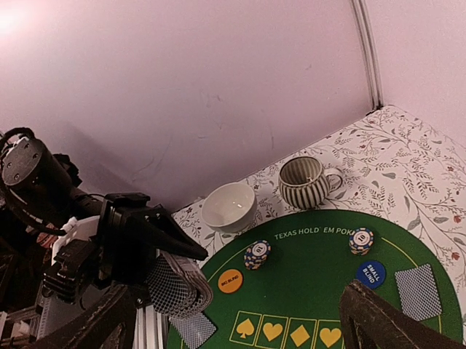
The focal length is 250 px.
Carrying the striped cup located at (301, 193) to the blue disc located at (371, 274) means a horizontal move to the right in the frame.
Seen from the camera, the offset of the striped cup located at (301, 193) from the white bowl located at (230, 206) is 131 mm to the right, 37 mm up and 97 mm back.
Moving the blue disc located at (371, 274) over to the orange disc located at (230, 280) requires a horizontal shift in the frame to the left.
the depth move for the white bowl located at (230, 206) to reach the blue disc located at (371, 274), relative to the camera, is closer
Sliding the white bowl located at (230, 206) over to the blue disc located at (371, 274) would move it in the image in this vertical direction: down.
